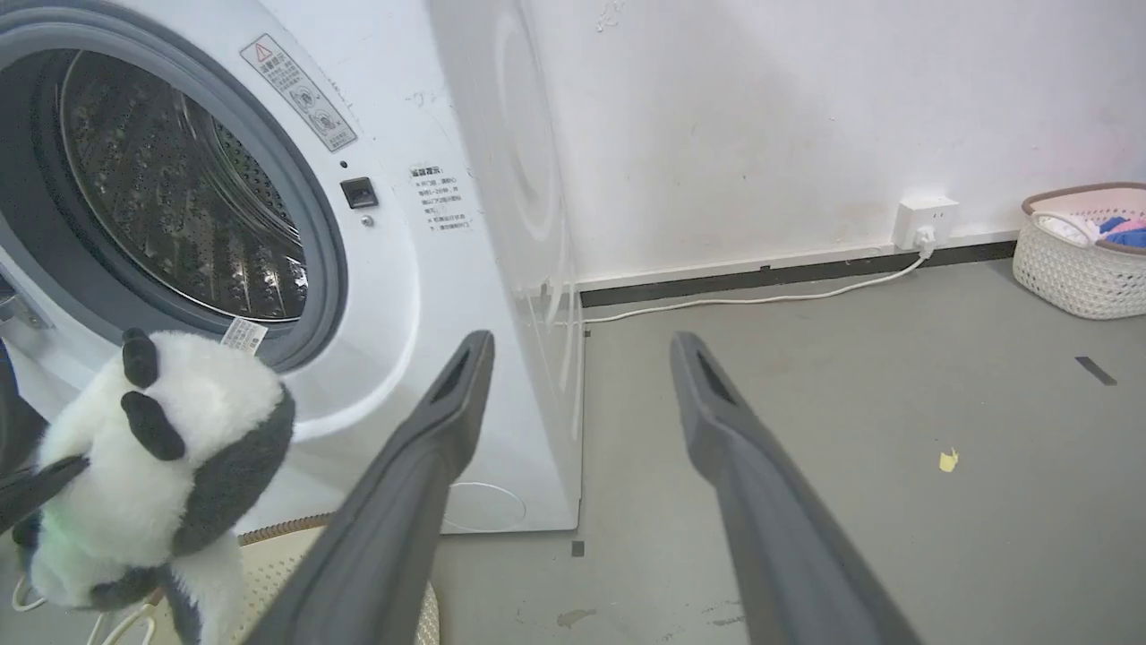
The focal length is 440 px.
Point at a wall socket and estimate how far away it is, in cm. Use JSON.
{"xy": [925, 211], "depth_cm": 81.5}
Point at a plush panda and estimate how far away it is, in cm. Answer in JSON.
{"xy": [165, 444], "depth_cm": 25.4}
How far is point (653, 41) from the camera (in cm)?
71.0
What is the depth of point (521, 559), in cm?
57.0
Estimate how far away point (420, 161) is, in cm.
29.5
